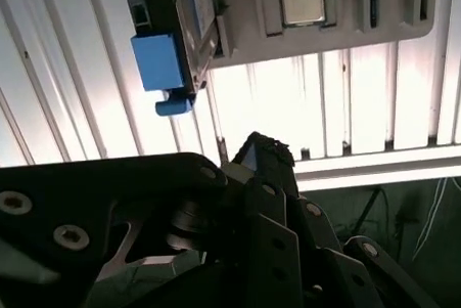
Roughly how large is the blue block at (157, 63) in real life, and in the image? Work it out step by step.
Real span ≈ 2.5 cm
Edges: (151, 36), (164, 89)
Span in the image = √((164 − 151)² + (89 − 36)²) = 55 px
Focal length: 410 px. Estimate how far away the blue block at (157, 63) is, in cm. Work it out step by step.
Depth = focal length × real span / span in the image = 410 × 2.5 / 55 = 18.6 cm
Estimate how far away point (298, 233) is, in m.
0.117
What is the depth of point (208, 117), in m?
0.383
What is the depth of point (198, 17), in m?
0.229
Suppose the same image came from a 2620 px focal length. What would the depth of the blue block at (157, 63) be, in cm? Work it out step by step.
Depth = focal length × real span / span in the image = 2620 × 2.5 / 55 = 119.1 cm
